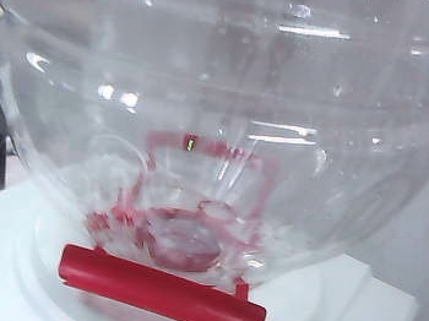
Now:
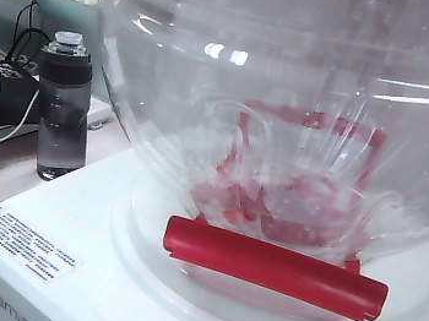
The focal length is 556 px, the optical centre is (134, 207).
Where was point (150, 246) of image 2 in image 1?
[50, 275]
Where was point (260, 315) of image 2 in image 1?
out of view
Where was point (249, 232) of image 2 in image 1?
[140, 260]
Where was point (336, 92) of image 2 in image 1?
[210, 132]
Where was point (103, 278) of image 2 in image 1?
[3, 308]
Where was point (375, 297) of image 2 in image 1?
[255, 319]
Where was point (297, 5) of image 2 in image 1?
[171, 52]
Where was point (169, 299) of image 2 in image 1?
out of view
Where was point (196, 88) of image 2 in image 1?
[86, 124]
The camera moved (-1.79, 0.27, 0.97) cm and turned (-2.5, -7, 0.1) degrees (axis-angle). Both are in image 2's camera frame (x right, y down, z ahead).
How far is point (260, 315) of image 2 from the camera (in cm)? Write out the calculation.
Same point in image 1: out of view, so can't triangulate
Estimated depth ≈ 29.4 cm
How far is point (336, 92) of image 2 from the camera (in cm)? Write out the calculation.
Same point in image 1: (210, 132)
Lens distortion: small
Corrected for the turn = (210, 132) rotated by (2.5, 7, -0.1) degrees = (281, 105)
Parallax in x = 281 − 336 = -55 px
Pixels from centre = 281 − 134 = 147 px
Depth = (focal length × move right − pixels from centre × move ahead) / parallax = (556 × (-1.79) − 147 × 0.97) / (-55) = (-995.24 − 142.59) / (-55) = -1137.83 / (-55) = 20.7 cm
